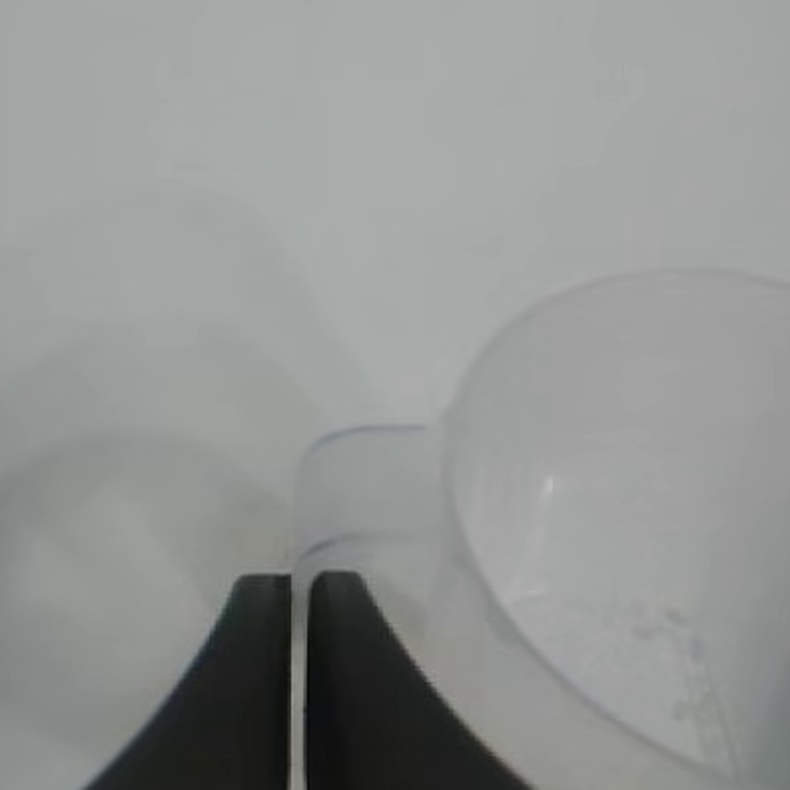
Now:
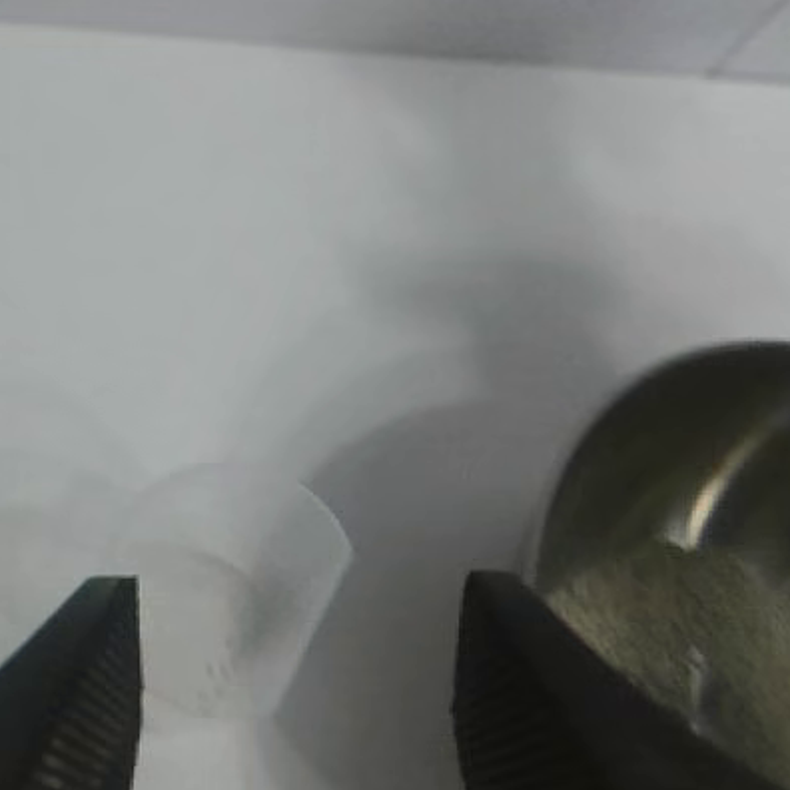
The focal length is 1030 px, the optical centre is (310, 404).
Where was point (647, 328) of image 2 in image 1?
out of view
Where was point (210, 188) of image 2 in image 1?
[656, 126]
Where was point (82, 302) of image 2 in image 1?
[484, 267]
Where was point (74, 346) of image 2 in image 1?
[472, 322]
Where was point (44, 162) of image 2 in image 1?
[443, 94]
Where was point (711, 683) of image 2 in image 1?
out of view
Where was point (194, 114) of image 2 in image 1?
[636, 34]
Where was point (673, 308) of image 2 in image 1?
out of view
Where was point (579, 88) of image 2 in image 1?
out of view
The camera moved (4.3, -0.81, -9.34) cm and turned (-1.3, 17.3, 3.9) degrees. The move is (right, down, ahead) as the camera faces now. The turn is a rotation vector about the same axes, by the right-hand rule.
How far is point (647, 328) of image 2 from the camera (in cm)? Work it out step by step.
Match in image 1: out of view, so can't triangulate
Depth by eye ~ 45.8 cm
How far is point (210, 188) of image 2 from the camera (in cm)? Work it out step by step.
Match in image 1: (656, 126)
Lens distortion: small
With the camera's turn undone = (656, 126) rotated by (1.3, -17.3, -3.9) degrees = (315, 103)
Disparity in x = 315 - 210 = 105 px
Pixels from centre = 315 - 310 = 5 px
Depth = (focal length * move right - pixels from centre * move ahead) / disparity = (1030 * 4.3 - 5 * (-9.34)) / 105 = (4429 - (-46.7)) / 105 = 4475.7 / 105 = 42.6 cm
